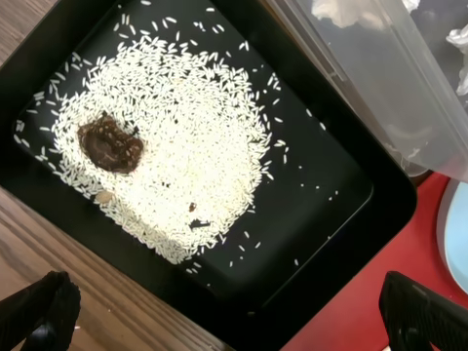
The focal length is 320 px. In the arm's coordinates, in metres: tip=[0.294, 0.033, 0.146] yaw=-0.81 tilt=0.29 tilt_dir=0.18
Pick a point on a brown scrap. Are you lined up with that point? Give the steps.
Brown scrap: pixel (113, 147)
Spot straight below the gripper: (196, 178)
Gap right in the picture ≈ -0.055 m
Gap up in the picture ≈ 0.026 m
Picture right, in the arm's axes = (cos(yaw), sin(yaw)) = (cos(-0.81), sin(-0.81)) = (0.689, -0.724)
Picture up, in the arm's axes = (-sin(yaw), cos(yaw)) = (0.724, 0.689)
Move = gap right * picture right + gap up * picture up = -0.055 * (0.689, -0.724) + 0.026 * (0.724, 0.689) = (-0.019, 0.058) m
Goal = tip + move = (0.294, 0.033) + (-0.019, 0.058) = (0.275, 0.091) m
Distance to move = sqrt((-0.019)^2 + 0.058^2) = 0.061 m
Lined up (within 0.02 m)? 0.061 >= 0.02, so no
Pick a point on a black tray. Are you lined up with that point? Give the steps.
Black tray: pixel (253, 300)
Spot straight below the gripper: (196, 178)
Gap right in the picture ≈ 0.051 m
Gap up in the picture ≈ -0.115 m
Picture right, in the arm's axes = (cos(yaw), sin(yaw)) = (cos(-0.81), sin(-0.81)) = (0.689, -0.724)
Picture up, in the arm's axes = (-sin(yaw), cos(yaw)) = (0.724, 0.689)
Move = gap right * picture right + gap up * picture up = 0.051 * (0.689, -0.724) + (-0.115) * (0.724, 0.689) = (-0.048, -0.116) m
Goal = tip + move = (0.294, 0.033) + (-0.048, -0.116) = (0.246, -0.083) m
Distance to move = sqrt((-0.048)^2 + (-0.116)^2) = 0.126 m
Lined up (within 0.02 m)? 0.126 >= 0.02, so no
